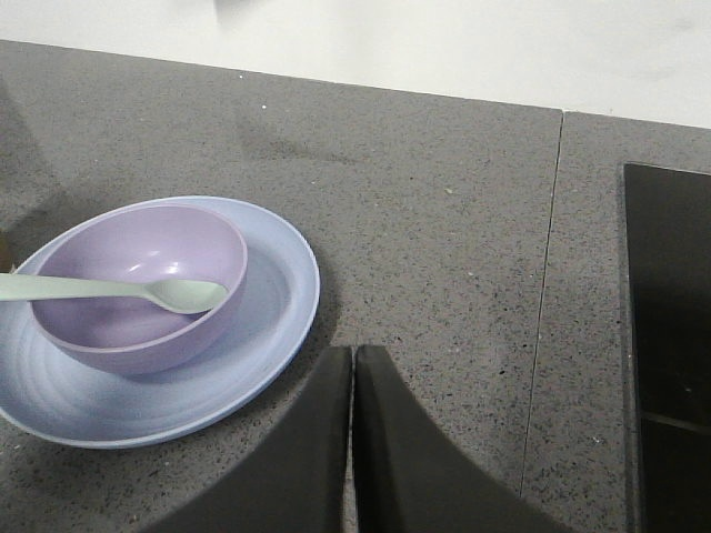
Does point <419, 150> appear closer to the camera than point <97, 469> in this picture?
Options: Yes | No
No
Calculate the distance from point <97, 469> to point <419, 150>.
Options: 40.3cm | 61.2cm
40.3cm
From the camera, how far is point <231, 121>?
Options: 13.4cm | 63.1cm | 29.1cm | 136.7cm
63.1cm
